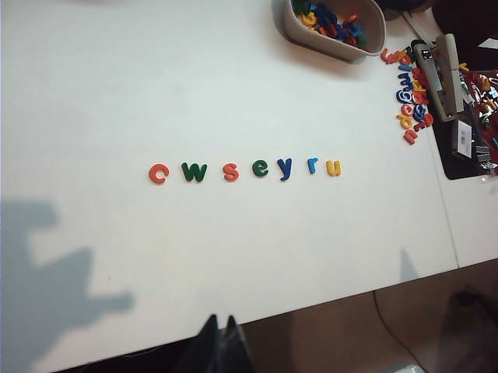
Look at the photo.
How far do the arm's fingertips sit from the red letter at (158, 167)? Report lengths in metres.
0.370
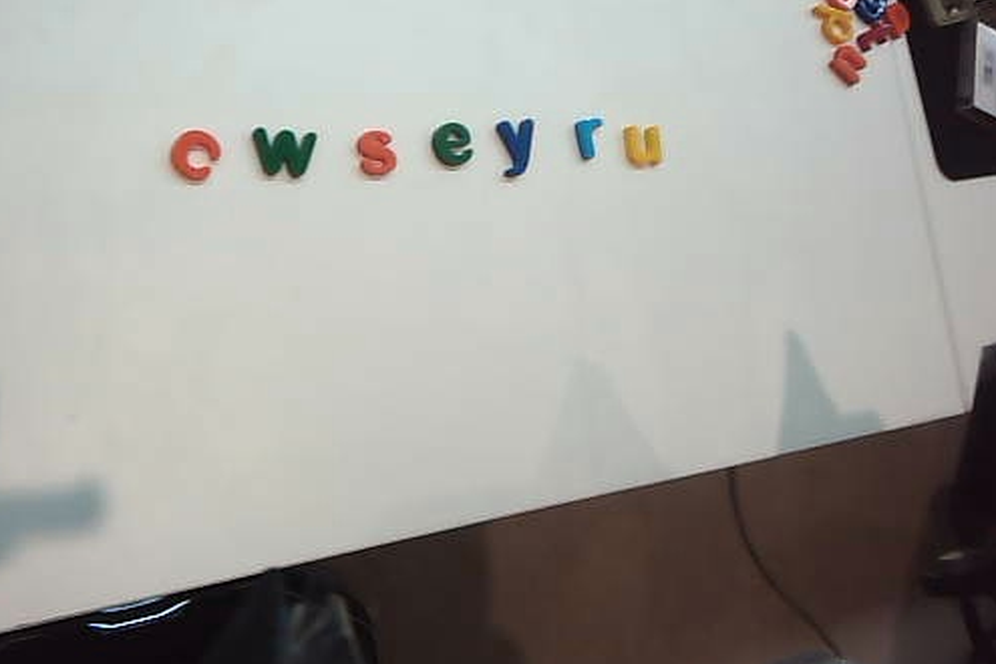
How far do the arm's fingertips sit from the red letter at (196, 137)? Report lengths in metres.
0.371
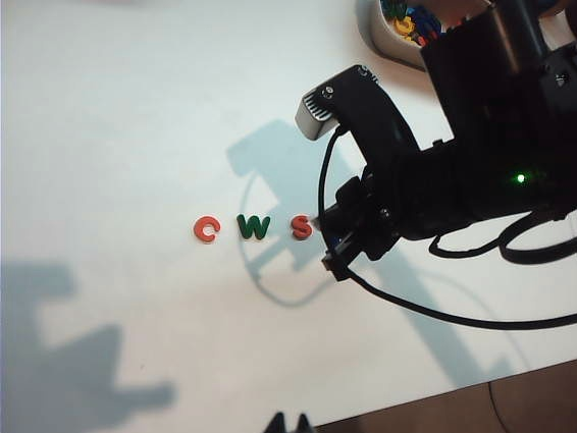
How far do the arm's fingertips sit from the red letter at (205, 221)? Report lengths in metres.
0.369
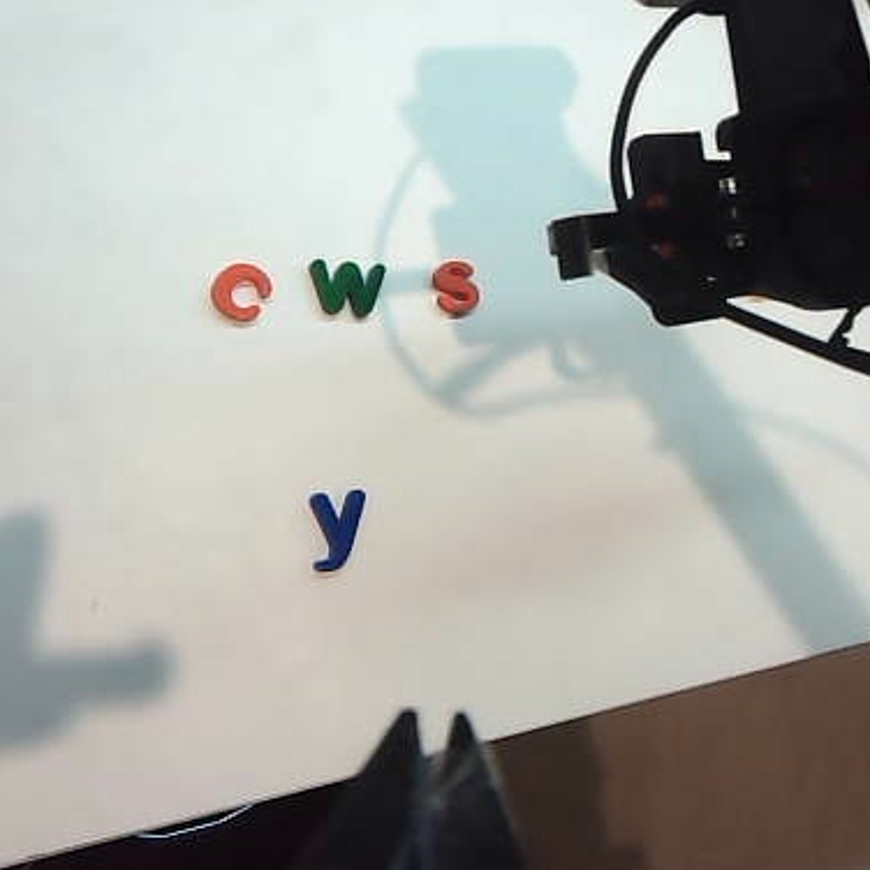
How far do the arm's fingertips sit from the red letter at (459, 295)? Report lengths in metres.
0.391
